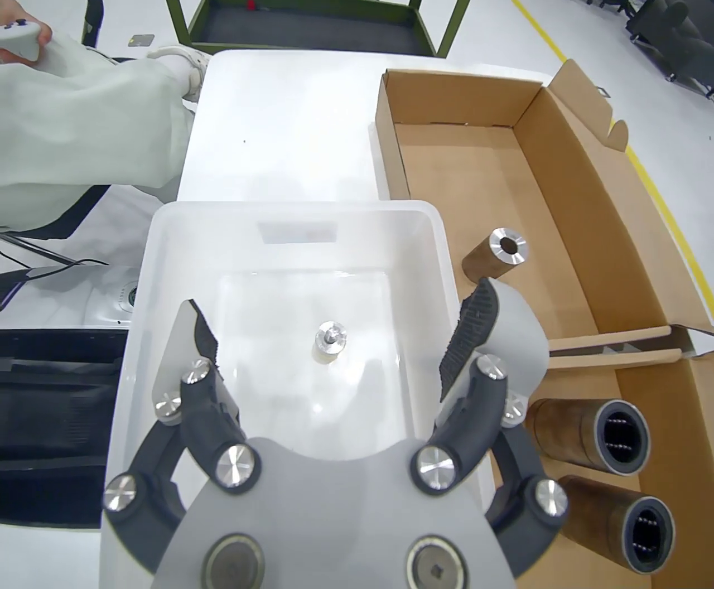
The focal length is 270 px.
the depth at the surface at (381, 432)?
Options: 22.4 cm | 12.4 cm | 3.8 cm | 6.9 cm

22.4 cm

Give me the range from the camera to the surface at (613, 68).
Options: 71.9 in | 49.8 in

71.9 in

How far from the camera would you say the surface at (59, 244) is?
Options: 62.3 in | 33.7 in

33.7 in

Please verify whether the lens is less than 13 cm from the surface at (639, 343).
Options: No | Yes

No

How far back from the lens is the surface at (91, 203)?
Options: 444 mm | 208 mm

444 mm

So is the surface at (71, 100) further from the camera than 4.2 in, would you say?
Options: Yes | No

Yes

